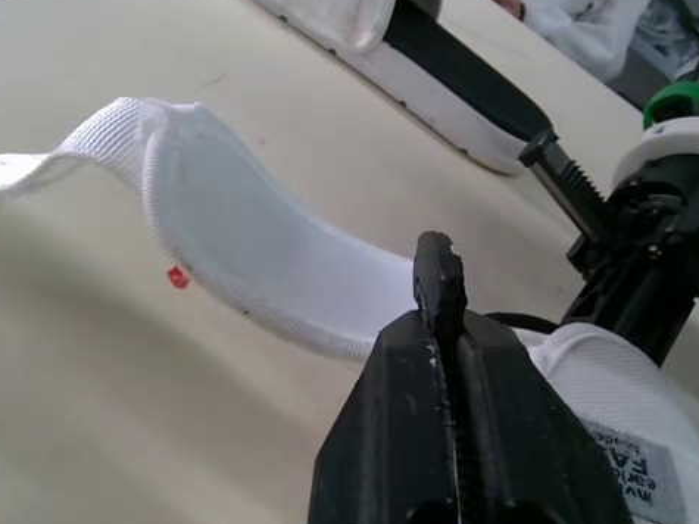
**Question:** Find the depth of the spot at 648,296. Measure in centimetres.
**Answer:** 18

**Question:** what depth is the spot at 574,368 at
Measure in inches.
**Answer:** 5

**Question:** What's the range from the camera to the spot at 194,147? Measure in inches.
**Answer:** 5

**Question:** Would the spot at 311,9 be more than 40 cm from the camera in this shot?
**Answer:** Nope

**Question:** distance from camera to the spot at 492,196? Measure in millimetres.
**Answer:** 322

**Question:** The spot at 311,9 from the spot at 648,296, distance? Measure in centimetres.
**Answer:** 25

